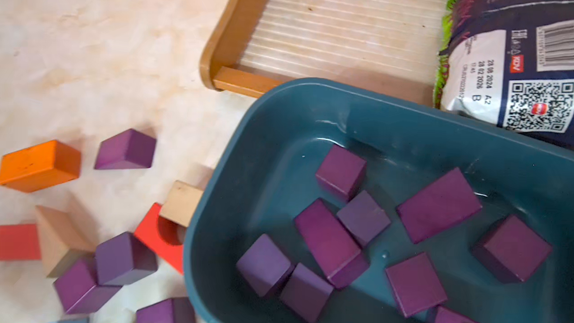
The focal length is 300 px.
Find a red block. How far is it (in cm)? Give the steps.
Position in the image: (15, 245)
Edge pixels: (12, 224), (13, 260)
Apparent size = √((13 - 12)² + (260 - 224)²) = 36 px
Physical size ≈ 3.1 cm
Distance = focal length · physical size / apparent size = 300 · 3.1 / 36 = 25.8 cm
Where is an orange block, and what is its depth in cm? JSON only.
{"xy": [42, 166], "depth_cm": 27.9}
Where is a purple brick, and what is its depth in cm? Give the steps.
Position in the image: (444, 204)
Edge pixels: (404, 227), (470, 187)
Apparent size = √((470 - 404)² + (227 - 187)²) = 77 px
Physical size ≈ 5.1 cm
Distance = focal length · physical size / apparent size = 300 · 5.1 / 77 = 19.9 cm
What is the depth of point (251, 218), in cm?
24.9
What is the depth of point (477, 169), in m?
0.21
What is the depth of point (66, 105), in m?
0.34
